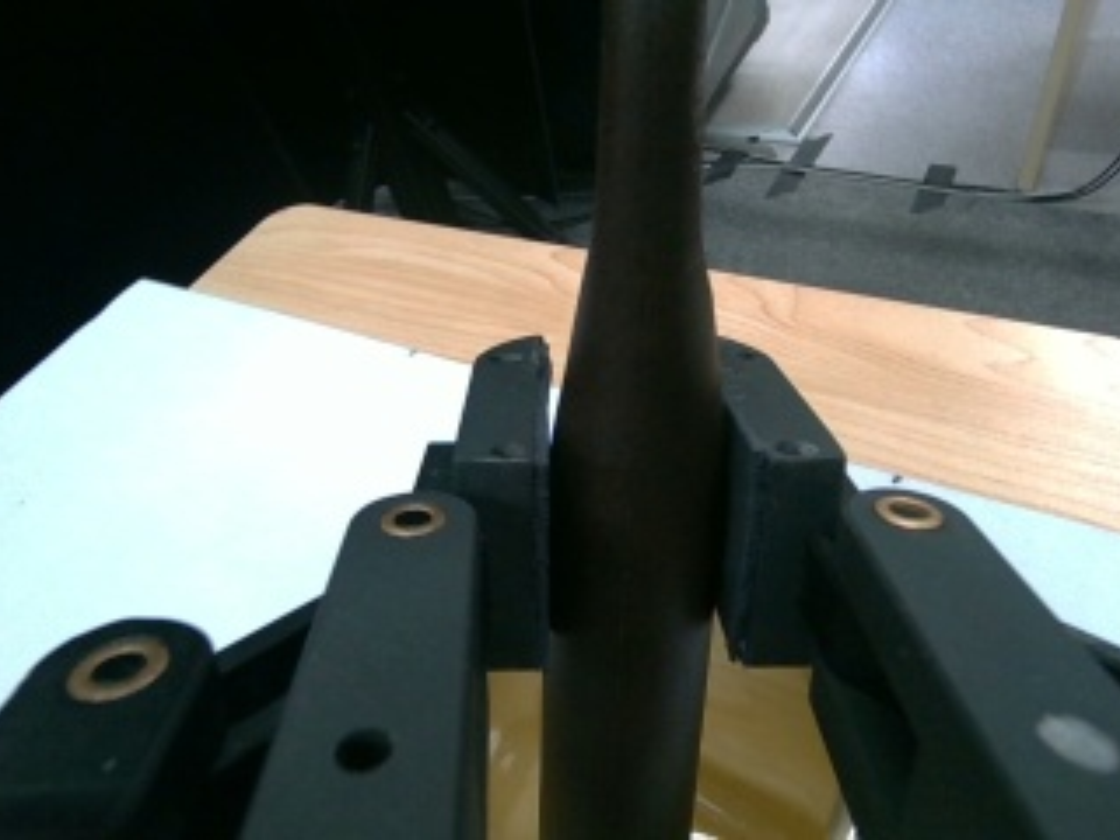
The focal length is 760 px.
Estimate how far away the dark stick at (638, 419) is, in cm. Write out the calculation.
Actual span: about 1.8 cm
Edges: (558, 417), (722, 423)
Span in the image = sqrt((722 - 558)^2 + (423 - 417)^2) = 164 px
Depth = focal length * actual span / span in the image = 760 * 1.8 / 164 = 8.3 cm
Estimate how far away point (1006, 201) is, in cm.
134.0
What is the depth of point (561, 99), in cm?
134.5
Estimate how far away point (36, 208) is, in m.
0.83
